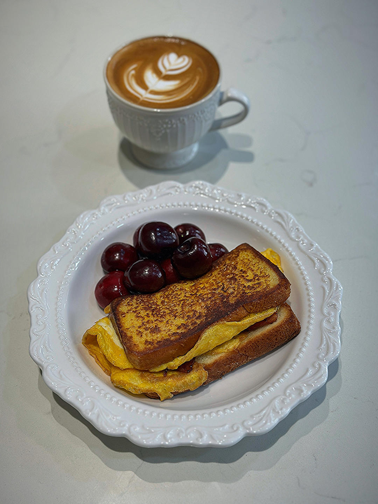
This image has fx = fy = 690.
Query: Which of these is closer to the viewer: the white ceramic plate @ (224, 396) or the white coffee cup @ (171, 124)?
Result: the white ceramic plate
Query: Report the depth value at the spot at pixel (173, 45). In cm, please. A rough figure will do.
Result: 63cm
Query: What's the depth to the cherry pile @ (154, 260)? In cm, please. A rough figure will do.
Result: 53cm
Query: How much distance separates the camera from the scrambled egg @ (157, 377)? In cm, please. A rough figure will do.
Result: 48cm
